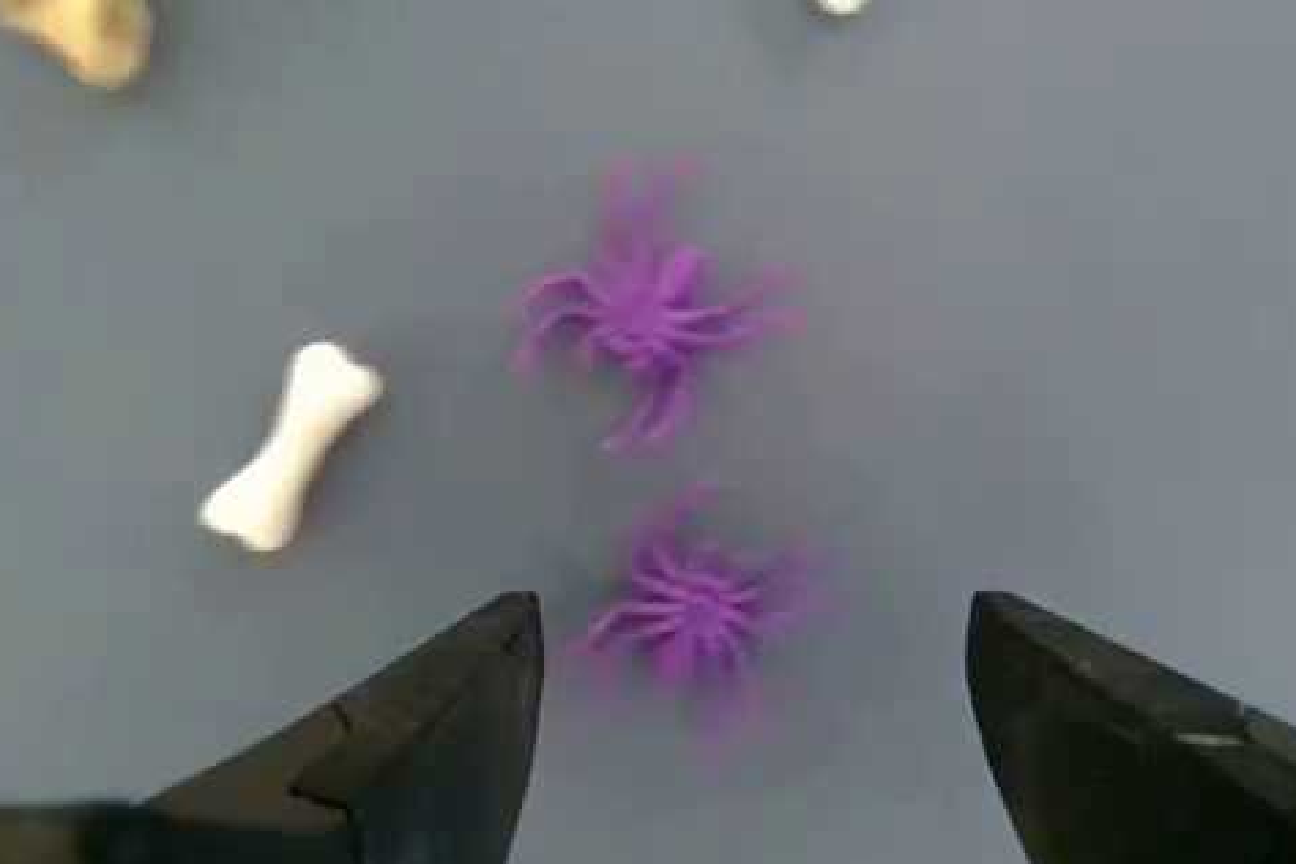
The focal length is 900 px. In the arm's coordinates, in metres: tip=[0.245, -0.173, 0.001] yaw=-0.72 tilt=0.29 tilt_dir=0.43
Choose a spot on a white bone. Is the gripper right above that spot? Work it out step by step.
White bone: at (288, 444)
Where the gripper would land: (740, 622)
Offset right in the image ≈ -0.056 m
Offset up in the image ≈ 0.024 m
Image right, in the arm's axes = (cos(yaw), sin(yaw)) = (cos(-0.72), sin(-0.72)) = (0.752, -0.659)
Image up, in the arm's axes = (-sin(yaw), cos(yaw)) = (0.659, 0.752)
Move = offset right × image right + offset up × image up = -0.056 × (0.752, -0.659) + 0.024 × (0.659, 0.752) = (-0.026, 0.055) m
Target = tip + move = (0.245, -0.173) + (-0.026, 0.055) = (0.219, -0.118) m
Length of the move = √((-0.026)² + 0.055²) = 0.061 m
Lined up (within 0.02 m)? 0.061 ≥ 0.02, so no
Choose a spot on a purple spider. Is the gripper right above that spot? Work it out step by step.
Purple spider: at (690, 608)
Where the gripper would land: (740, 622)
Offset right in the image ≈ -0.007 m
Offset up in the image ≈ 0.003 m
Image right, in the arm's axes = (cos(yaw), sin(yaw)) = (cos(-0.72), sin(-0.72)) = (0.752, -0.659)
Image up, in the arm's axes = (-sin(yaw), cos(yaw)) = (0.659, 0.752)
Move = offset right × image right + offset up × image up = -0.007 × (0.752, -0.659) + 0.003 × (0.659, 0.752) = (-0.003, 0.007) m
Target = tip + move = (0.245, -0.173) + (-0.003, 0.007) = (0.242, -0.166) m
Length of the move = √((-0.003)² + 0.007²) = 0.008 m
Lined up (within 0.02 m)? 0.008 < 0.02, so yes
